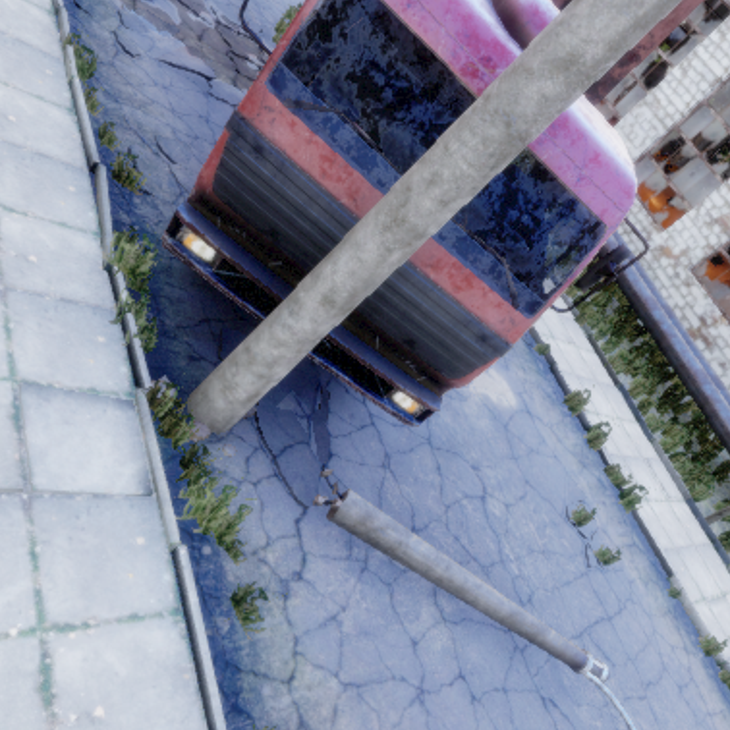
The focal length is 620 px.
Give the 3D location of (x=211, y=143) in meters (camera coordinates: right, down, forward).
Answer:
(-2.18, -3.03, 9.21)

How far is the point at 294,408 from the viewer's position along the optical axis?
677 centimetres

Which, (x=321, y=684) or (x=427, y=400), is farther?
(x=427, y=400)

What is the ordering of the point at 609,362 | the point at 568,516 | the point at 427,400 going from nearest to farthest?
the point at 427,400, the point at 568,516, the point at 609,362

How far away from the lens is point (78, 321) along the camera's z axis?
220 inches

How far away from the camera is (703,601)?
35.0 ft

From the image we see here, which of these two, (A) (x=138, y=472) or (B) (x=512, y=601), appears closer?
(A) (x=138, y=472)

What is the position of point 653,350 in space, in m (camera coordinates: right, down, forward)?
(8.38, -0.29, 18.45)

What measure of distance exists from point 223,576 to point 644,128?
22.8m

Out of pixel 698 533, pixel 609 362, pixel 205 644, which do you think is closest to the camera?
pixel 205 644

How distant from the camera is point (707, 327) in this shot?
65.0ft

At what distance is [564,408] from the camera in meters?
11.8

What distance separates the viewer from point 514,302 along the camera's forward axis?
5357 millimetres

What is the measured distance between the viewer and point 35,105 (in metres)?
7.17

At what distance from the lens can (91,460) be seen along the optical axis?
4736 millimetres

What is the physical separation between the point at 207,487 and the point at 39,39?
634 centimetres

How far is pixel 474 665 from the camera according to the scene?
6.03 m

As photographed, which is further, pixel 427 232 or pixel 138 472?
pixel 138 472

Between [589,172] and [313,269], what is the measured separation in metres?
2.28

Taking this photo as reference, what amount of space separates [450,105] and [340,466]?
8362 millimetres

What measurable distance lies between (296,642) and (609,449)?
8.99 meters

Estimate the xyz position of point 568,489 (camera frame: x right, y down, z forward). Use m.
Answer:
(3.28, 2.06, 9.85)

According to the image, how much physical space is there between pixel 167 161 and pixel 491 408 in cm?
580
